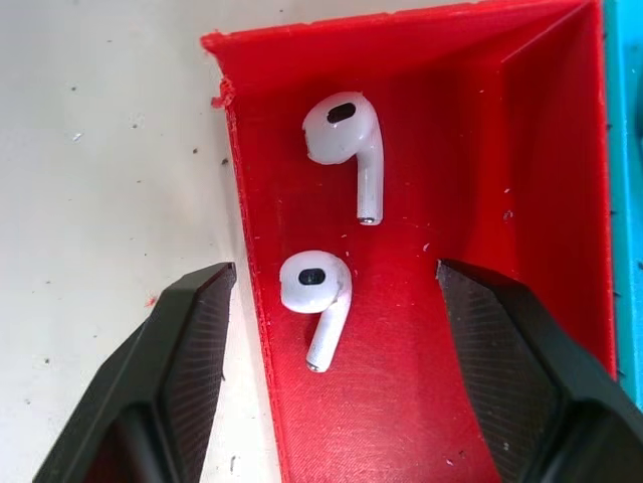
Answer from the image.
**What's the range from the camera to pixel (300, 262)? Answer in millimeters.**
108mm

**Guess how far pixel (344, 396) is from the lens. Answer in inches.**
4.8in

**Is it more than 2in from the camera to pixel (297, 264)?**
Yes

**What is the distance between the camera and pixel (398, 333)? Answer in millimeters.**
121mm

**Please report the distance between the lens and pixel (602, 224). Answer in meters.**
0.088m

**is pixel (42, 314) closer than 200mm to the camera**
Yes

